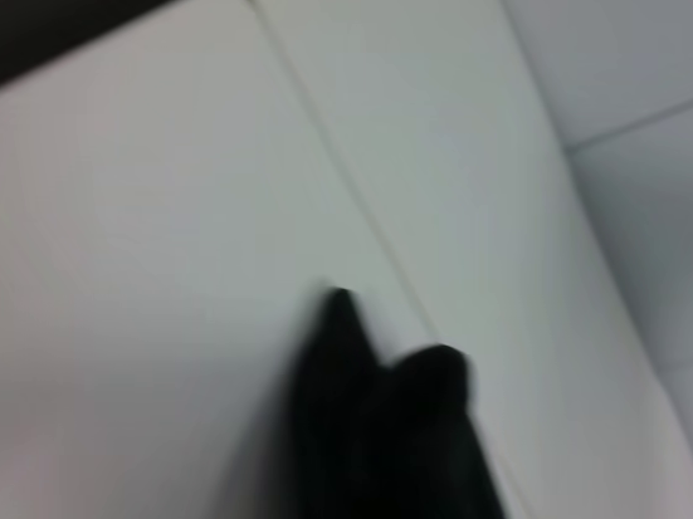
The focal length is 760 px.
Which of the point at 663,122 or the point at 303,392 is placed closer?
the point at 303,392

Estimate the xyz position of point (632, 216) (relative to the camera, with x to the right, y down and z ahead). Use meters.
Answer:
(0.348, -0.052, 0.953)

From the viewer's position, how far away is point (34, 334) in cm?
20.6

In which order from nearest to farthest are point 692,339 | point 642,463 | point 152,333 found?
1. point 152,333
2. point 642,463
3. point 692,339

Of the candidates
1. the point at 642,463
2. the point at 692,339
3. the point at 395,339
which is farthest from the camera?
the point at 692,339

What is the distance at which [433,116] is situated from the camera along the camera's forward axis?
0.575 m

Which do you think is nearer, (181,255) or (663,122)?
(181,255)

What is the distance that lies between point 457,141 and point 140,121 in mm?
370

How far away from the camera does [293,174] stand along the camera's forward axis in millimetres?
364

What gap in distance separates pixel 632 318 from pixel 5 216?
94.6cm

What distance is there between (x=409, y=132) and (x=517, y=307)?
179 mm

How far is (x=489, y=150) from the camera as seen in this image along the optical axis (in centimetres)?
68.2

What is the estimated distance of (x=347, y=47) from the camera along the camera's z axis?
47.1 centimetres

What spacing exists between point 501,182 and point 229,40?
37.8 cm

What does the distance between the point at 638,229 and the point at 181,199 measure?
0.796 metres

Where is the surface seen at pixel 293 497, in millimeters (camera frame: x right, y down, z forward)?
(-20, 89, 285)

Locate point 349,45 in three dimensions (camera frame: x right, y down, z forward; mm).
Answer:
(1, -131, 474)

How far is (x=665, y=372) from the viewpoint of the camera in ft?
3.473

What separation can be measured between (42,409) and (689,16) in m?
0.802

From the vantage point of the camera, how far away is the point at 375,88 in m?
0.491

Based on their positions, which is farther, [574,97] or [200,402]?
[574,97]

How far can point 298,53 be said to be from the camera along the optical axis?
0.409 m

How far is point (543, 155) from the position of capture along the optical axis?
33.96 inches
